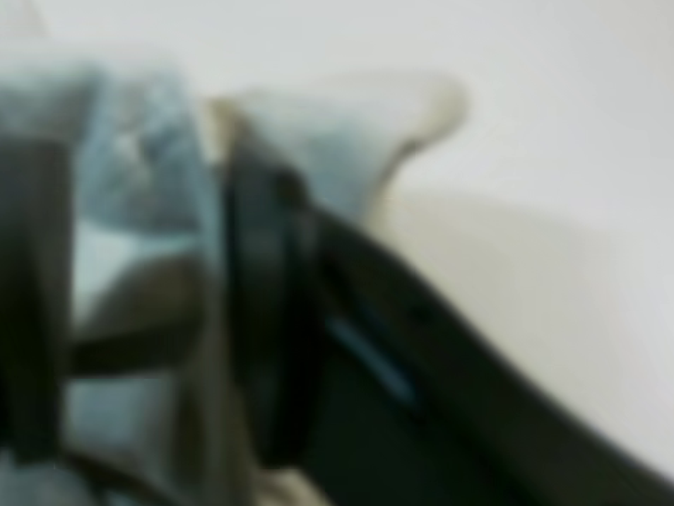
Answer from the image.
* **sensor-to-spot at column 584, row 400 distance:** 152 mm
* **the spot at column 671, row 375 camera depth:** 155 mm
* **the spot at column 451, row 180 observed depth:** 167 mm
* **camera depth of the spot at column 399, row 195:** 164 mm
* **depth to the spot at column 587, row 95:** 177 mm
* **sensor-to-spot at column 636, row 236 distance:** 165 mm
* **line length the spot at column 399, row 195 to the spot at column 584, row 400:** 50 mm
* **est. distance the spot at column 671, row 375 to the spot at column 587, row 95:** 59 mm
